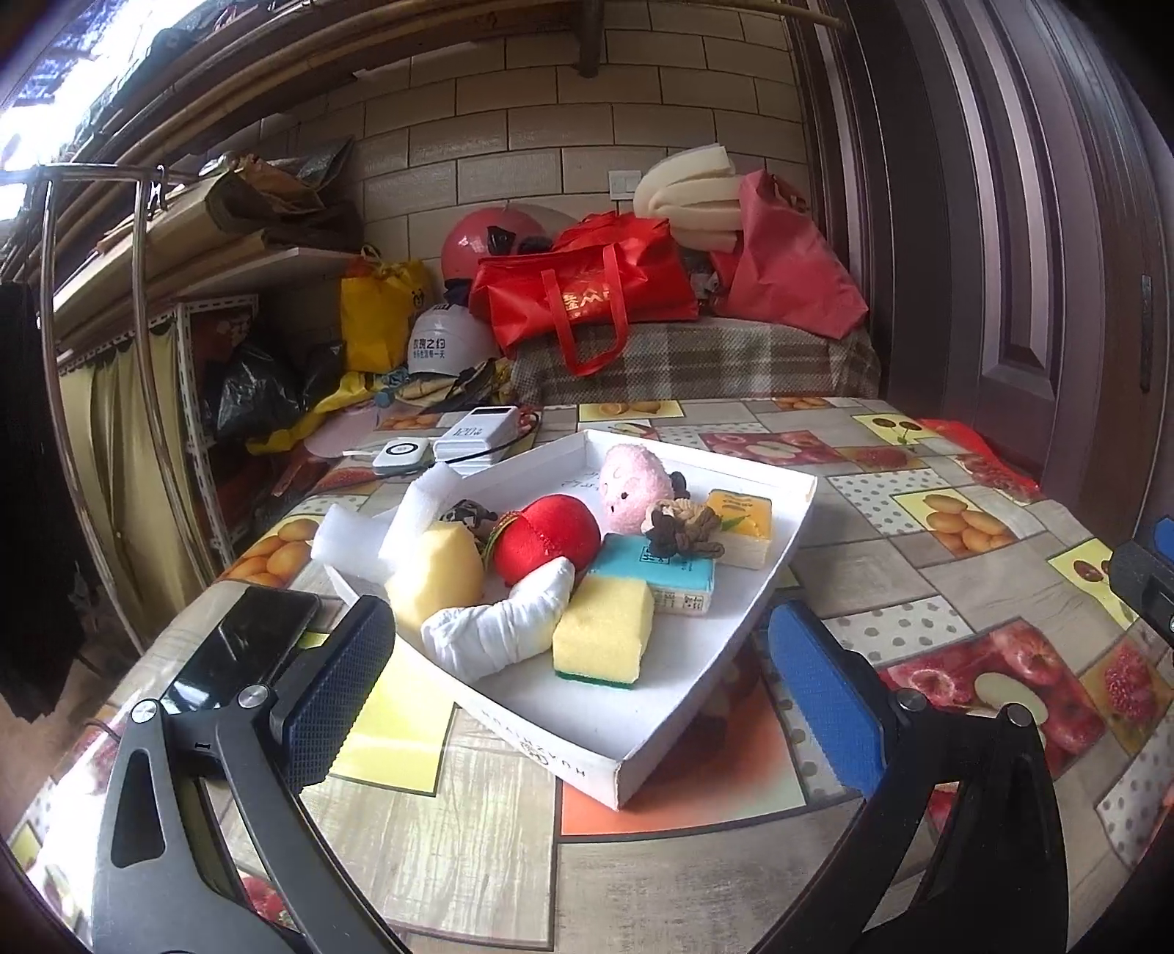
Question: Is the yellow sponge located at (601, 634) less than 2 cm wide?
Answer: No

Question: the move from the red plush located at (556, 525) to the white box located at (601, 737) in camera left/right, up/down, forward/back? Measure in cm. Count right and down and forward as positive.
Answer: (2.3, 9.3, -7.5)

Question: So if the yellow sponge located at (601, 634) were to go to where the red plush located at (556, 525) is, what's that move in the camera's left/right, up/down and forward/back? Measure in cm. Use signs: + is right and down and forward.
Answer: (-2.4, -5.0, 4.8)

